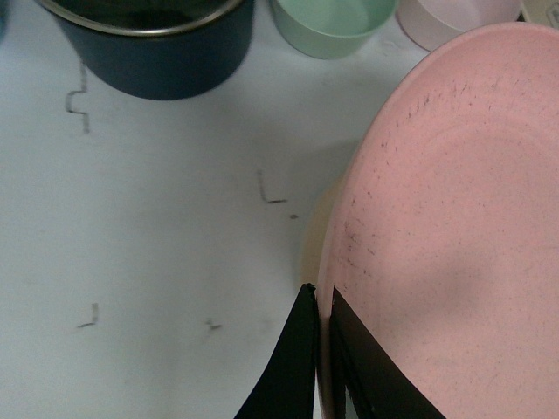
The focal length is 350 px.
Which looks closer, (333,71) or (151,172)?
(151,172)

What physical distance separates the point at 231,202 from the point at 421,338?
0.629 feet

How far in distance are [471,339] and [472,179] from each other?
2.62 inches

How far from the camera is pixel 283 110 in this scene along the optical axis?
0.318 metres

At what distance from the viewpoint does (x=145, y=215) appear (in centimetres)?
27.6

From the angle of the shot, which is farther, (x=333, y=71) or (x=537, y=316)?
(x=333, y=71)

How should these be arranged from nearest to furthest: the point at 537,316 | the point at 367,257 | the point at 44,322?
the point at 367,257
the point at 537,316
the point at 44,322

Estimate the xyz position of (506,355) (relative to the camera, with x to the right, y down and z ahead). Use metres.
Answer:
(0.095, 0.059, 0.145)

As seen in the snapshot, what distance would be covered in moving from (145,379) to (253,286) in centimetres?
10.1

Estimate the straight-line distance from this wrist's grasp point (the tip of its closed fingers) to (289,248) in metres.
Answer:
0.183

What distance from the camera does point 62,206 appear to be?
0.882 feet

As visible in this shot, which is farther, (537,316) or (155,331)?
(155,331)

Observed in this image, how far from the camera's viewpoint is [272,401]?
0.061 meters

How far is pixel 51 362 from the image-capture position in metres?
0.241

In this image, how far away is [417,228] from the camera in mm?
134

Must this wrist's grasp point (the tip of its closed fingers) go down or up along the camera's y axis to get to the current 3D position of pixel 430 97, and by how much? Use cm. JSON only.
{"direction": "up", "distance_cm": 6.7}

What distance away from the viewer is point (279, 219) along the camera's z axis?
29.0 cm

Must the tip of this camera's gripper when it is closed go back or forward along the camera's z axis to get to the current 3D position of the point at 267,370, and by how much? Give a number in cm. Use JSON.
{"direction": "back", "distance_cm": 3.4}

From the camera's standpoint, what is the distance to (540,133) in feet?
0.554

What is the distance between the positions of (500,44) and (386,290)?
4.19 inches

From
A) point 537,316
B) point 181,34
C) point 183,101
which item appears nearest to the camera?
point 537,316

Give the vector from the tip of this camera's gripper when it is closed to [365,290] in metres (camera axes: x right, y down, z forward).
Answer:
(0.021, 0.005, 0.020)

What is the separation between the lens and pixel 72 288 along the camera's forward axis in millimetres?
255

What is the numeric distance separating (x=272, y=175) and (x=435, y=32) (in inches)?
8.32

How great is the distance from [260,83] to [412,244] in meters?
0.241

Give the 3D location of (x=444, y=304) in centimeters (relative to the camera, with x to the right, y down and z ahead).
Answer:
(6.4, 3.5, 13.5)

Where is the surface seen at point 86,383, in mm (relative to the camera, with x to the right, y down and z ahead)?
(-134, 118, 241)
